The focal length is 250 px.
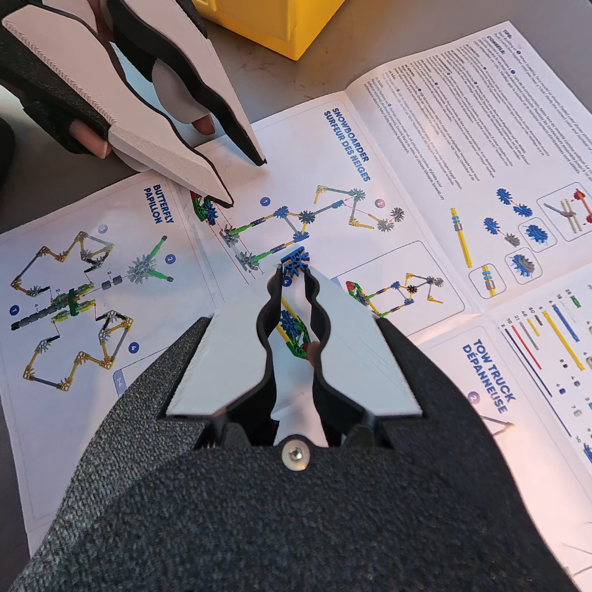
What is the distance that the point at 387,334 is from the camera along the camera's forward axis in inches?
3.50

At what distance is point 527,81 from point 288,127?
17.8cm

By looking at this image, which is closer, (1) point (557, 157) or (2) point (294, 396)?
(2) point (294, 396)

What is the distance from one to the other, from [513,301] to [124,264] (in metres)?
0.250

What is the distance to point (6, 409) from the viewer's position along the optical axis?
15.3 cm

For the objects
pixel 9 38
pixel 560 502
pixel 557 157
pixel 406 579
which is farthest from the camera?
pixel 557 157

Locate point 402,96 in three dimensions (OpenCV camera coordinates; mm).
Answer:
(79, -147, 184)

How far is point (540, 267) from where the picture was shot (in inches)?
6.09

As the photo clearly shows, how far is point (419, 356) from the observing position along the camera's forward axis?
80 mm

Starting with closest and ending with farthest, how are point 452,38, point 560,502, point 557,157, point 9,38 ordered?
point 9,38, point 560,502, point 557,157, point 452,38

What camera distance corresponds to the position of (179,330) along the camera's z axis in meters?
0.158

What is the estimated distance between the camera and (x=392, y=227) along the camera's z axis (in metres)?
0.164

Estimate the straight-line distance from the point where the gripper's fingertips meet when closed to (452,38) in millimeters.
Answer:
225

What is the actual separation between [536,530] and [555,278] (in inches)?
6.54

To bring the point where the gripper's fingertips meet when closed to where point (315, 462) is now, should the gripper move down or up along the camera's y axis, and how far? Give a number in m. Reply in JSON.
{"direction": "down", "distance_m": 0.049}

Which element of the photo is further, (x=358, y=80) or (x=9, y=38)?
(x=358, y=80)

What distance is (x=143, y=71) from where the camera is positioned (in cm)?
14.9

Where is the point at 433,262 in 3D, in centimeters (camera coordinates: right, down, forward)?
(8.8, -2.1, 15.9)

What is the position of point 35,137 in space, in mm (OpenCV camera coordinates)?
(-202, -123, 192)

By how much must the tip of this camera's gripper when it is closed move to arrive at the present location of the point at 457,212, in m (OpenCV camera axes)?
(0.107, -0.041, 0.012)

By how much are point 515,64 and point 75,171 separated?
13.24 inches

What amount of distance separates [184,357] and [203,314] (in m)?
0.083

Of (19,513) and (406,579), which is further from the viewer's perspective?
(19,513)

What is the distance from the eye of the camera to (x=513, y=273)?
155 millimetres

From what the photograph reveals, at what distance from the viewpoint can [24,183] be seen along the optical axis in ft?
0.605

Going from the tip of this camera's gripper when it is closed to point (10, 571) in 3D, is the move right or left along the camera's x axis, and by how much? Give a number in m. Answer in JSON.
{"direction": "left", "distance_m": 0.156}

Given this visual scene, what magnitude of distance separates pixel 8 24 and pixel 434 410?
0.194m
